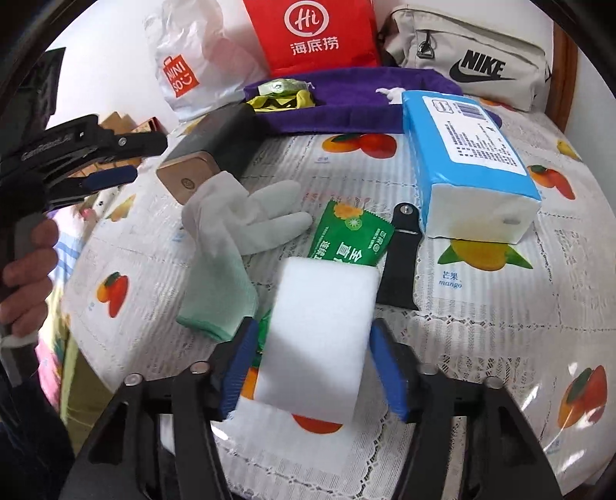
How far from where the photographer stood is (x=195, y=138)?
0.21 m

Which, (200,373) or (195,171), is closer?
(200,373)

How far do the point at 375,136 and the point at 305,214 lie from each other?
146 millimetres

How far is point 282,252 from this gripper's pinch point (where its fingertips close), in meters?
0.07

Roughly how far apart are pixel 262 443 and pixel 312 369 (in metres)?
0.07

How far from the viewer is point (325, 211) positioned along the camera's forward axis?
0.579 ft

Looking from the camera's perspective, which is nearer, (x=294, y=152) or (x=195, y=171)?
(x=195, y=171)

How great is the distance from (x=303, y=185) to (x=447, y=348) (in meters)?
0.18

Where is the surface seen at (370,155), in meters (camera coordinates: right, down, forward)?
(0.060, -0.111, 0.226)

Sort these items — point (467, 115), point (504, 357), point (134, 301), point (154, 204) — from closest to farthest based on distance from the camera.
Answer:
point (504, 357), point (467, 115), point (134, 301), point (154, 204)

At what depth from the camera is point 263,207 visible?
0.17 metres

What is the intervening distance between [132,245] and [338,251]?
26.3 centimetres

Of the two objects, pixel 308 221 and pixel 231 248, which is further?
pixel 308 221

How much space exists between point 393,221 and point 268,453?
18.6 cm

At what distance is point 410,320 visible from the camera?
0.14 metres

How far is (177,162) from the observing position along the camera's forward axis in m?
0.19

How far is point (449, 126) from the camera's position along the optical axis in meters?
0.14

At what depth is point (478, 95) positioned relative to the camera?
0.917 ft

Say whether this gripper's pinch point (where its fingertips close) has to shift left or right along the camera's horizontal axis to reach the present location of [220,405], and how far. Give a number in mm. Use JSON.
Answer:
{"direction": "left", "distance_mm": 31}

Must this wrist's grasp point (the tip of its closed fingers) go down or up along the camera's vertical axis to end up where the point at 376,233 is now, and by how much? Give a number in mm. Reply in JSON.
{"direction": "up", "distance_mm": 56}

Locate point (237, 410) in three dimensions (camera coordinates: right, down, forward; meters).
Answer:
(-0.049, 0.096, 0.125)

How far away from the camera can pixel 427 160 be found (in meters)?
0.13

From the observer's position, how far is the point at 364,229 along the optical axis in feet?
0.54

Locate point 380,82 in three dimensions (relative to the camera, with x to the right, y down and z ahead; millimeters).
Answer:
(121, -319, 321)

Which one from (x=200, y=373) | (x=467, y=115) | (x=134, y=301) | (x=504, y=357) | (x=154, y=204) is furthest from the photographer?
(x=154, y=204)

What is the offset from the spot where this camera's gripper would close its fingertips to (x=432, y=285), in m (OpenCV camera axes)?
(0.078, -0.021, 0.013)

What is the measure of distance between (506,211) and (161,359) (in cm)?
28.0
